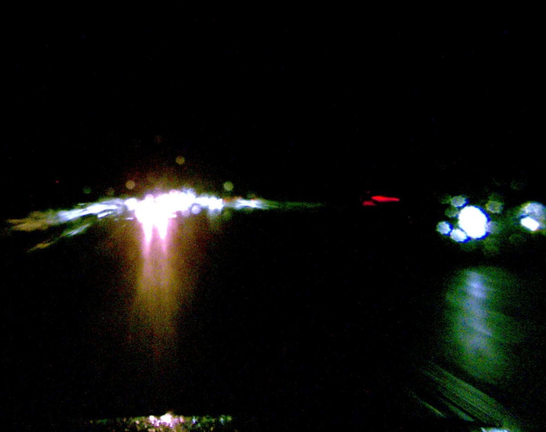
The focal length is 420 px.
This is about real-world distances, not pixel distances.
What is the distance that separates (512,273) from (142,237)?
1249 centimetres

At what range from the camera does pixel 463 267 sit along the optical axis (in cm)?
1022

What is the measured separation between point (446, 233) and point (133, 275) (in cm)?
843

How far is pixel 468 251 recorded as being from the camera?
1281 centimetres

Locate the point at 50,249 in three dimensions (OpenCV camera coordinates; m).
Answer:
(-7.54, 1.18, 13.09)

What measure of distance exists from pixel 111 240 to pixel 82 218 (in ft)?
54.2

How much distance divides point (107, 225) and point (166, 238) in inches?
385

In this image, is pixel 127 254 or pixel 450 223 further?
pixel 450 223

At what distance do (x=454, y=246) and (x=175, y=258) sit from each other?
24.7 feet

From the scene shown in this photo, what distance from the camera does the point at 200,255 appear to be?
1181 cm

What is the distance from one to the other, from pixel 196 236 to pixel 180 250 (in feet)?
14.8

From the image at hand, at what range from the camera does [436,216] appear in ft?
42.8

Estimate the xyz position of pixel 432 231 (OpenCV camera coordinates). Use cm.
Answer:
(403, 39, 1267)

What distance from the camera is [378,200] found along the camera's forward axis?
14525mm

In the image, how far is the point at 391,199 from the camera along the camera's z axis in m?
14.7

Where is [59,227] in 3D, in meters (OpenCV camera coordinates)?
(-11.83, 0.69, 21.51)

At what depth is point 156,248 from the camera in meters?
13.6

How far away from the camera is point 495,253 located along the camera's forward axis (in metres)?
12.5

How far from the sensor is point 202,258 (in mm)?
11288
